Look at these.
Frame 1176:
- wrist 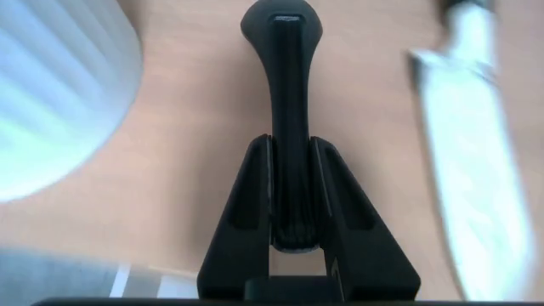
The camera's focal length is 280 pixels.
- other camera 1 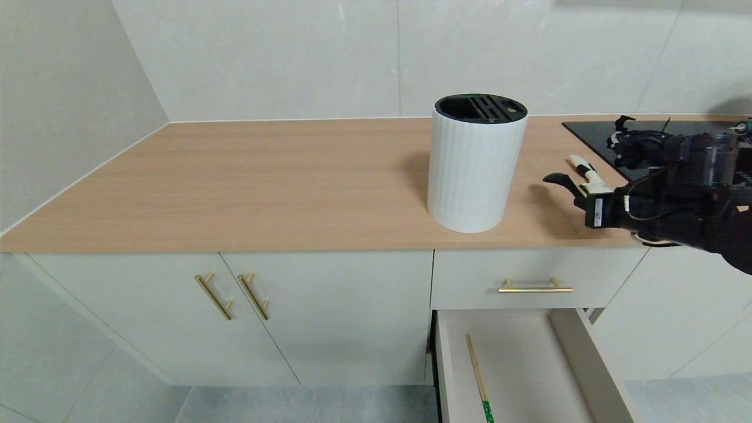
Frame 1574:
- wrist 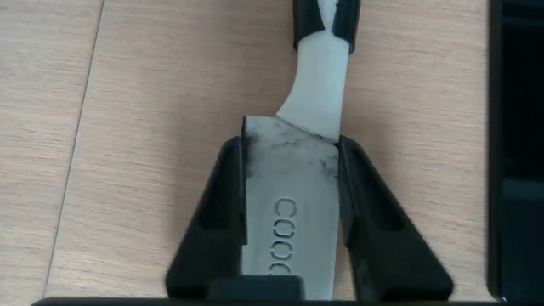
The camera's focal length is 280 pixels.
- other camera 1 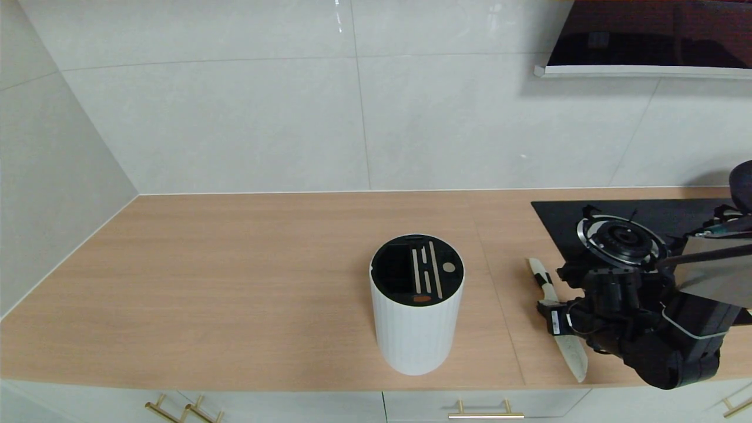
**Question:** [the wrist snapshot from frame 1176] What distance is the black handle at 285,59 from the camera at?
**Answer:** Looks like 13.1 centimeters.

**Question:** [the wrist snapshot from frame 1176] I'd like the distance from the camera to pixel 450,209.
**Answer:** About 18.5 centimeters.

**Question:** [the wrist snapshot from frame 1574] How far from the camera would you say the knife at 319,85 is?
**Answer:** Depth: 12.3 centimeters.

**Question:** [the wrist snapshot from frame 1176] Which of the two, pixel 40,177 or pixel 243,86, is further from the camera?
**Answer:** Pixel 243,86 is further.

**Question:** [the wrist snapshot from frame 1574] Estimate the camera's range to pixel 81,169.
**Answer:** 15.0 centimeters.

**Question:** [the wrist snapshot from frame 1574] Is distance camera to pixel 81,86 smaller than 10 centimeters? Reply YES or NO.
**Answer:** NO

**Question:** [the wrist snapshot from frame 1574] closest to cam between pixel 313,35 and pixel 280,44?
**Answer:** Pixel 313,35 is closer.

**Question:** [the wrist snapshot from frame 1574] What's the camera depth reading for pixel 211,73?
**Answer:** About 15.6 centimeters.

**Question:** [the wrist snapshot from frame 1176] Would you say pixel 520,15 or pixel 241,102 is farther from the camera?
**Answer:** It's pixel 520,15.

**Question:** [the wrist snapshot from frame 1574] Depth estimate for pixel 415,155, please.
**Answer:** 14.6 centimeters or so.

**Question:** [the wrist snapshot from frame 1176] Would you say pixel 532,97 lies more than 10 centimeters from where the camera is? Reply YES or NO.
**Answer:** YES

